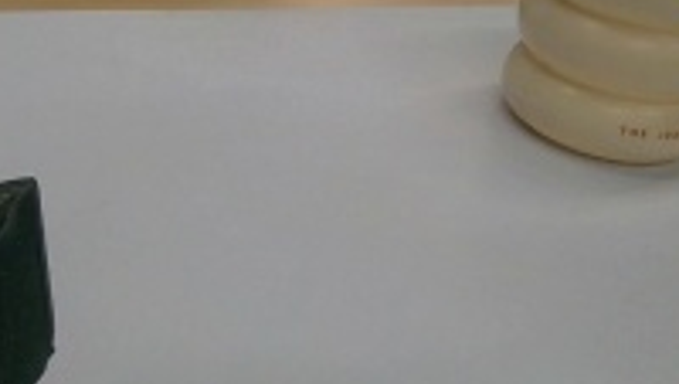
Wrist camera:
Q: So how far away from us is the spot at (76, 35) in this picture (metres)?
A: about 0.382 m
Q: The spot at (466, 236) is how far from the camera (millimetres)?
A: about 281 mm
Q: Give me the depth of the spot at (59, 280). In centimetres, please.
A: about 23.0 cm
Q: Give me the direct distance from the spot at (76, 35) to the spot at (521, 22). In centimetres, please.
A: about 22.8 cm
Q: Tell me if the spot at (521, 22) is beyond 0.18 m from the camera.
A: yes
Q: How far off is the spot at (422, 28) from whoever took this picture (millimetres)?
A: about 454 mm
